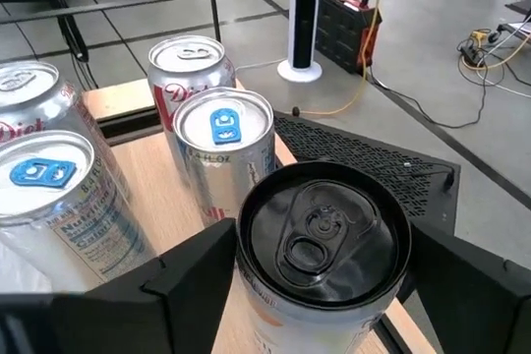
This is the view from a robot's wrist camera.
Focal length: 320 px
If I'm facing the camera, should I look to my left or right of the black-topped can at pixel (x=324, y=234) to find the silver can at pixel (x=51, y=206)? -> right
Suppose the image is mirrored so that its top and bottom trade places. Is the silver can at pixel (x=51, y=206) then on the left or right side? -> left
